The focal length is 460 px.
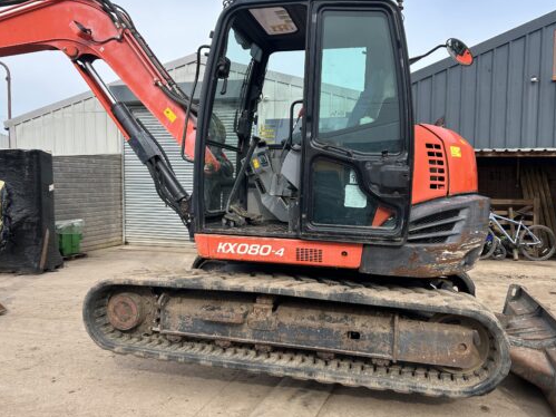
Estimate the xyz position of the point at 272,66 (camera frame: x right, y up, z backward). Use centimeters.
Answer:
(-5, 132, -426)

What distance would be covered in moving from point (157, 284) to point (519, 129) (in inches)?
416

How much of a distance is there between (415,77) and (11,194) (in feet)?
32.1

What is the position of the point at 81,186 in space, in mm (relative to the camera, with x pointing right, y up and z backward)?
(-4595, 510, -10945)

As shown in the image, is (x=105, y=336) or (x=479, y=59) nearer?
(x=105, y=336)

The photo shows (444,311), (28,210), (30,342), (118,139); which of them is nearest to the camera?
(444,311)

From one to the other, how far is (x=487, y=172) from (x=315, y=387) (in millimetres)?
9587

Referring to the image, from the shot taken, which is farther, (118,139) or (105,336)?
(118,139)

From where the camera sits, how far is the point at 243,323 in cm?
331

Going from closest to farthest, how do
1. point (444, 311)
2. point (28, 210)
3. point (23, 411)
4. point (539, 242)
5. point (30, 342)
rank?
1. point (444, 311)
2. point (23, 411)
3. point (30, 342)
4. point (28, 210)
5. point (539, 242)

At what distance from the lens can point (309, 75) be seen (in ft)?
10.5

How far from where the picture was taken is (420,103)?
12.1 metres

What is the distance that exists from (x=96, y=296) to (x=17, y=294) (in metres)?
4.26

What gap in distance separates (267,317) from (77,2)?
11.9 ft

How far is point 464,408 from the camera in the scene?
338 centimetres

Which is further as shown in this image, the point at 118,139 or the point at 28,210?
the point at 118,139

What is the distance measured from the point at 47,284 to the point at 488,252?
28.8ft

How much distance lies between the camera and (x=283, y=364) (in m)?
3.16

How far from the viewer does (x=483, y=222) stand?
331 centimetres

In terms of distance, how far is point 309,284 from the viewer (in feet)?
10.4

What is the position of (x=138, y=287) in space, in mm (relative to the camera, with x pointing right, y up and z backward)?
(-1073, -606, -3582)

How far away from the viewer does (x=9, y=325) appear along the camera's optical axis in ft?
18.0

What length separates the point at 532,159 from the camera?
11036 millimetres
